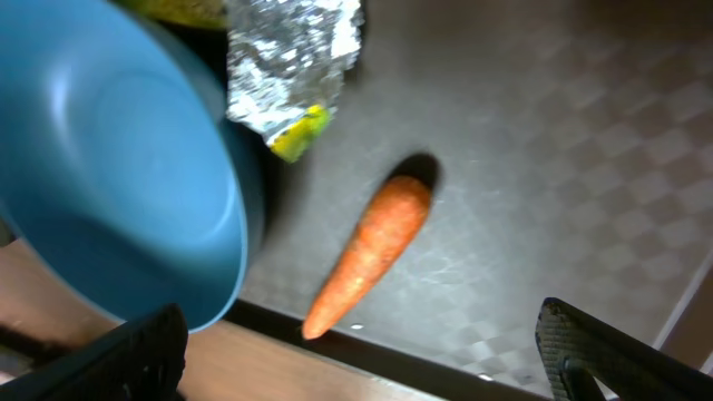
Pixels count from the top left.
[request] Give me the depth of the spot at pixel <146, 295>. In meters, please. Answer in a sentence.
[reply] Relative to the camera, the spot at pixel <146, 295> sits at a depth of 0.260 m.
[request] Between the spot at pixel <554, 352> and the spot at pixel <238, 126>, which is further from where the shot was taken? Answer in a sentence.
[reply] Of the two, the spot at pixel <238, 126> and the spot at pixel <554, 352>, the farther is the spot at pixel <238, 126>.
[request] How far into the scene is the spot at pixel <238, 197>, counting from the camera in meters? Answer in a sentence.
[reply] In this image, the depth of the spot at pixel <238, 197> is roughly 0.163 m.
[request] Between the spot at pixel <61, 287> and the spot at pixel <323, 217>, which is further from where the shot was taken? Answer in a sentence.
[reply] Of the pair the spot at pixel <323, 217> and the spot at pixel <61, 287>, the one farther out is the spot at pixel <61, 287>.
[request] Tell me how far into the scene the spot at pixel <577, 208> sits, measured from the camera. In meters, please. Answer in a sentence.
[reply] Measured from the camera, the spot at pixel <577, 208> is 0.165 m away.
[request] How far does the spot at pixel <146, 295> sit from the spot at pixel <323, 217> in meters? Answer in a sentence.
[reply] The distance of the spot at pixel <323, 217> from the spot at pixel <146, 295> is about 0.151 m.
